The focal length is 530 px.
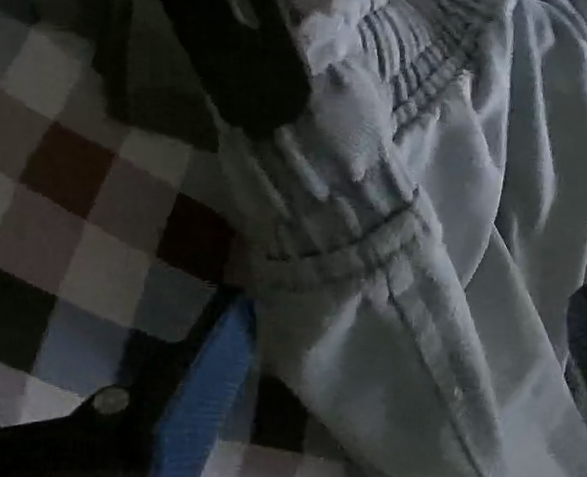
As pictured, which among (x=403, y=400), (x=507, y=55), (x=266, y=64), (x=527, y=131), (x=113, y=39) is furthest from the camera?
(x=527, y=131)

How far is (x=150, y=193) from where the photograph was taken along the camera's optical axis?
0.16 m

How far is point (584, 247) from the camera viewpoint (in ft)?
0.84

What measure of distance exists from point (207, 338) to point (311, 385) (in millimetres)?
49

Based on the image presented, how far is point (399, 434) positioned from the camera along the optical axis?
145 mm

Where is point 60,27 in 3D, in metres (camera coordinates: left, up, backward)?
(0.081, 0.064, -0.154)

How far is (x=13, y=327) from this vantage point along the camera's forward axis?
0.13 m

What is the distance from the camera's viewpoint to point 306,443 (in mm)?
175

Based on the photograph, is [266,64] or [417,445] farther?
[417,445]

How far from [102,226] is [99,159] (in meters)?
0.02

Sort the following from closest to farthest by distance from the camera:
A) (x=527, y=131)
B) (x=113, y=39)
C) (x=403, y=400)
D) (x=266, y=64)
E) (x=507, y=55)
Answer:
(x=266, y=64) → (x=403, y=400) → (x=113, y=39) → (x=507, y=55) → (x=527, y=131)

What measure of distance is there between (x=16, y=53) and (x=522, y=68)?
20.2 cm

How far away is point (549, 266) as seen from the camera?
263mm

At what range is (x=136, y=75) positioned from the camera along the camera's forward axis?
0.537 feet

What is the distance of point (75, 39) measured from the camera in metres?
0.16

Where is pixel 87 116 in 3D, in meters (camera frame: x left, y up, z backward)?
(0.066, 0.035, -0.155)

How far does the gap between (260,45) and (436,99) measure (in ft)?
0.41

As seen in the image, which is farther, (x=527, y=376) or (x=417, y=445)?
(x=527, y=376)

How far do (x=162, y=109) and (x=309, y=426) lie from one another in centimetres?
11.8

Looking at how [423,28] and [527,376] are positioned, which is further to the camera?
[527,376]

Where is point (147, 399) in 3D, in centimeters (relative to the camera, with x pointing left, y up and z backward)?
(2.4, -2.6, -8.1)

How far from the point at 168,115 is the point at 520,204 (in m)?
0.18

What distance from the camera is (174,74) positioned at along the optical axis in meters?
0.17
